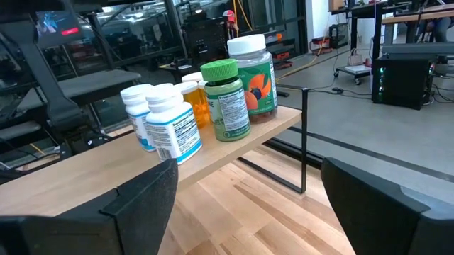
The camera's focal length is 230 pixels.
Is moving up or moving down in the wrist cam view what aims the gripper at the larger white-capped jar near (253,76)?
up
